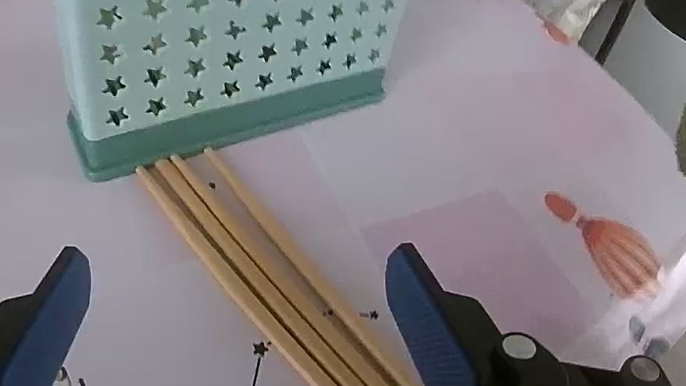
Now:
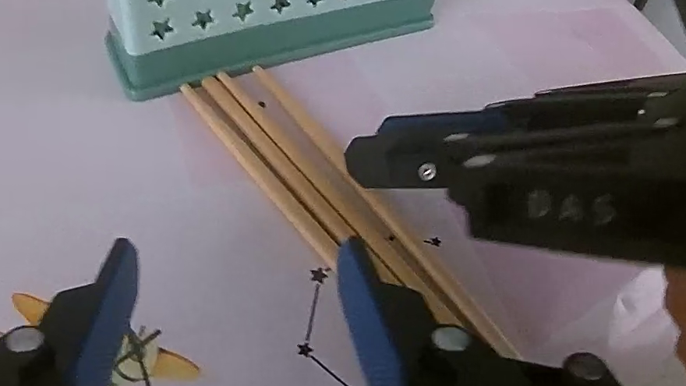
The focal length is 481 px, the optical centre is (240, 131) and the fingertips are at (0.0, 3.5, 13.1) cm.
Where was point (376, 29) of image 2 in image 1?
[326, 105]
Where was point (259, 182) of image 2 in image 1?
[205, 261]
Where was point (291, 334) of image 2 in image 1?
out of view
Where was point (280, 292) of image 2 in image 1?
[224, 364]
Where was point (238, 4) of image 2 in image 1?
[188, 91]
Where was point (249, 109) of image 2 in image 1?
[198, 191]
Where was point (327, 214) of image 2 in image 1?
[268, 291]
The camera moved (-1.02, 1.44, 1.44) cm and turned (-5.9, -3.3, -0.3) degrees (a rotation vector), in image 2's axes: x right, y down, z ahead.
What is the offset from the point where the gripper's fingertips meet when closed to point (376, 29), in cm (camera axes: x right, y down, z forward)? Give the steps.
Match in image 1: (326, 105)
Lens distortion: too large to triangulate
Estimated depth ≈ 25.3 cm
Right of the camera ≈ 7.5 cm
Down from the camera ≈ -5.7 cm
From the fingertips = (right, down, depth) − fingertips = (7.5, -5.7, 25.3) − (0.0, 3.5, 13.1) = (7.5, -9.2, 12.2) cm
If I closed now, would that point be between the fingertips? no
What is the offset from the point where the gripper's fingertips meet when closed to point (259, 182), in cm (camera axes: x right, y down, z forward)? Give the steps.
Match in image 1: (205, 261)
Lens distortion: too large to triangulate
Estimated depth ≈ 18.7 cm
Right of the camera = (x − centre x) × depth / focal length = (259 − 240) × 18.7 / 481 = 0.7 cm
Down from the camera = (y − centre y) × depth / focal length = (182 − 131) × 18.7 / 481 = 2.0 cm
From the fingertips = (right, down, depth) − fingertips = (0.7, 2.0, 18.7) − (0.0, 3.5, 13.1) = (0.7, -1.5, 5.6) cm
If I closed now, would that point be between the fingertips? no
